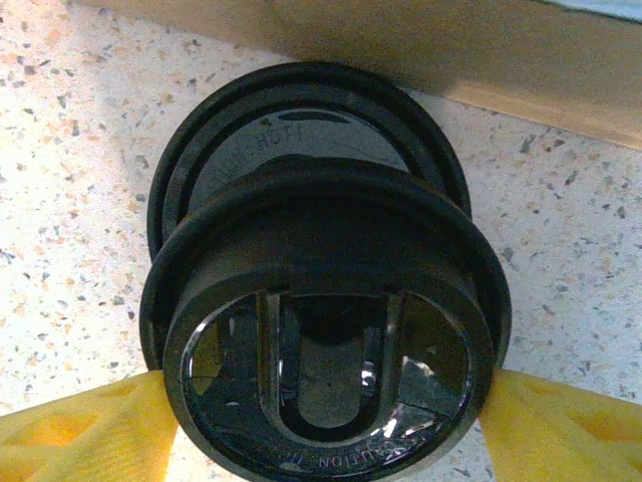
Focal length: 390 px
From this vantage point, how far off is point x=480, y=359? 8.0 cm
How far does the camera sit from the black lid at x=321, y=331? 7.5 cm
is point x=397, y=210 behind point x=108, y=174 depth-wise no
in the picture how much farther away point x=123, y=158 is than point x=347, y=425 2.9 cm
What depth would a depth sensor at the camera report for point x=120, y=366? 11.9 cm
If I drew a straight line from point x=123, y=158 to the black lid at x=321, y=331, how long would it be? 8.2 cm
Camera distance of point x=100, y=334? 11.8 cm
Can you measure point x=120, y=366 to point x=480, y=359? 10.3 cm
